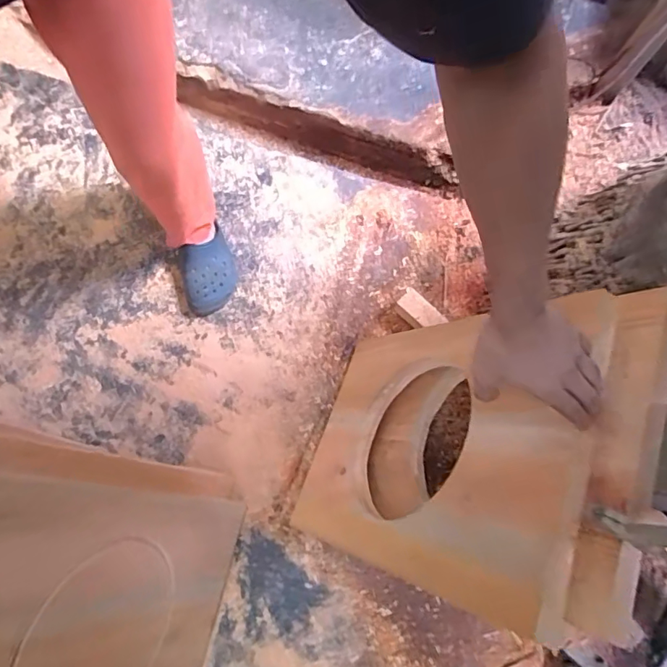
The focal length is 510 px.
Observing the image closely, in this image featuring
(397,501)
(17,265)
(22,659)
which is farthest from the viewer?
(17,265)

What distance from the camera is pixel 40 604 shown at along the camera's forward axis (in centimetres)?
61.0

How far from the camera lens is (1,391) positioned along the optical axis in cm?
98.8

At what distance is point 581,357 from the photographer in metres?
0.51

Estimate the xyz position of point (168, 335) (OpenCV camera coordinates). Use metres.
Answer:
(-0.345, 0.003, 1.046)

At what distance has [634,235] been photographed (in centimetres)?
80.4

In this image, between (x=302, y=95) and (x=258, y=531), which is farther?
(x=302, y=95)

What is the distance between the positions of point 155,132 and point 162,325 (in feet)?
1.70

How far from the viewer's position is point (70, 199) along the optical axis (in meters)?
1.13

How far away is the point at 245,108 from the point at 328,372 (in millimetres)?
762

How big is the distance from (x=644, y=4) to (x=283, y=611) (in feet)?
5.21

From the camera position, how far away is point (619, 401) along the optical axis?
1.894 ft

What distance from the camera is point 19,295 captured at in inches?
41.34

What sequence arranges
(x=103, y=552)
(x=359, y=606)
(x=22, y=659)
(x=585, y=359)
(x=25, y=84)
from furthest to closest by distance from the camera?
(x=25, y=84) → (x=359, y=606) → (x=103, y=552) → (x=22, y=659) → (x=585, y=359)

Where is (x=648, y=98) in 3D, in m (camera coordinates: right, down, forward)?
(0.779, -0.586, 1.281)

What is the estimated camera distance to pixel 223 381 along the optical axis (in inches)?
40.19

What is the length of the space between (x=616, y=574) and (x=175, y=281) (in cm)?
90.9

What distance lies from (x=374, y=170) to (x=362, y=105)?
184 mm

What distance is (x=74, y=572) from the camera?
0.65 m

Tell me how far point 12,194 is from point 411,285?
93.1 centimetres

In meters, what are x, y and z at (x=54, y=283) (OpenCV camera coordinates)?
(-0.601, -0.109, 1.066)

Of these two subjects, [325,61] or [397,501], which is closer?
[397,501]

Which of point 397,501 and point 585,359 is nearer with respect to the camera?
point 585,359
